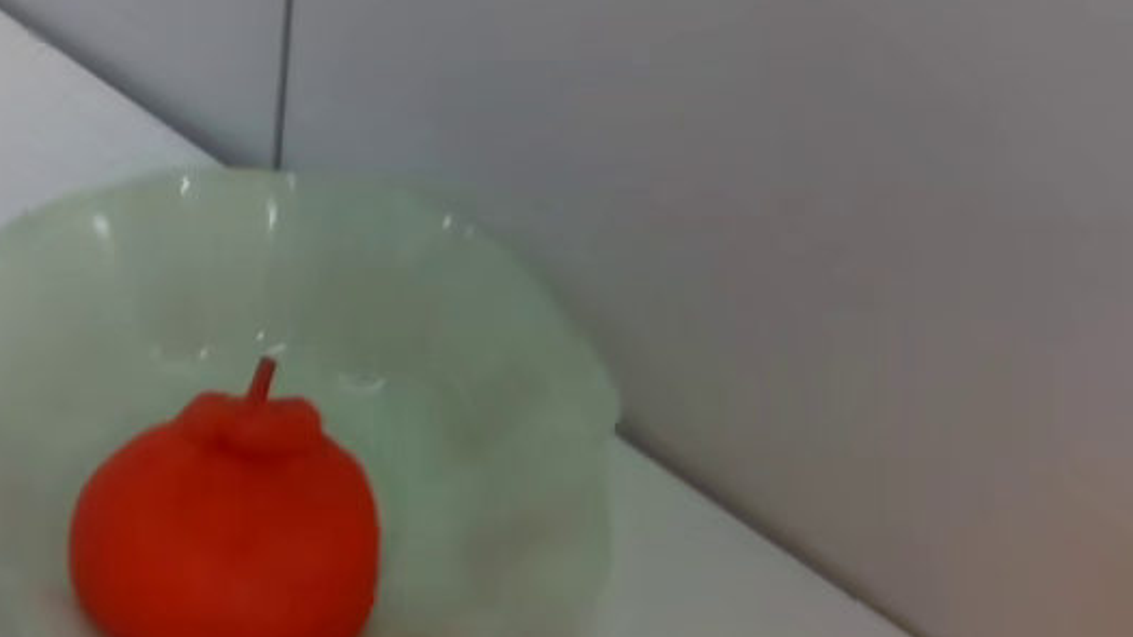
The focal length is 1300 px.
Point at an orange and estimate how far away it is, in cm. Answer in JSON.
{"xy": [227, 543], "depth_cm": 34.6}
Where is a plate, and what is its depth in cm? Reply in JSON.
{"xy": [465, 337], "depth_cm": 44.6}
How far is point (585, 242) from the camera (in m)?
0.444
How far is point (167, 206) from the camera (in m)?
0.445
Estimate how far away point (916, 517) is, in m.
0.415
